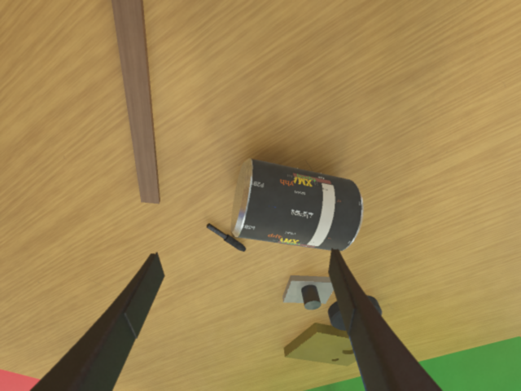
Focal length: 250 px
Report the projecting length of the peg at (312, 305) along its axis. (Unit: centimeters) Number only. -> 2.6
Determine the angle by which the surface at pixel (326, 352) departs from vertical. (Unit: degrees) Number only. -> 90
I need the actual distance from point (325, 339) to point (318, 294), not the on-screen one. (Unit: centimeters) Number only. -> 14.9
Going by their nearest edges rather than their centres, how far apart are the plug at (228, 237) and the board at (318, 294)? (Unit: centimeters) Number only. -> 9.5
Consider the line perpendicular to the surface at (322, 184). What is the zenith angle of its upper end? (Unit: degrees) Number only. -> 77
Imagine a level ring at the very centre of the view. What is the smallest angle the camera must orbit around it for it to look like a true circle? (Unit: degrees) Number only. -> 37
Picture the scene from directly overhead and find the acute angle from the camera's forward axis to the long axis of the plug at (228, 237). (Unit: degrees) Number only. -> 37
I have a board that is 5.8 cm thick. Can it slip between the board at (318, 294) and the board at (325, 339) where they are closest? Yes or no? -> yes
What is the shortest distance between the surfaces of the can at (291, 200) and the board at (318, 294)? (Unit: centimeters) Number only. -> 12.2
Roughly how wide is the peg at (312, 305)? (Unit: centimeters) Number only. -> 2.5
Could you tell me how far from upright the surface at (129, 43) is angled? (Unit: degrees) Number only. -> 90
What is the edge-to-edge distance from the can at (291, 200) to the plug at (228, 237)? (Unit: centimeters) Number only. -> 4.7
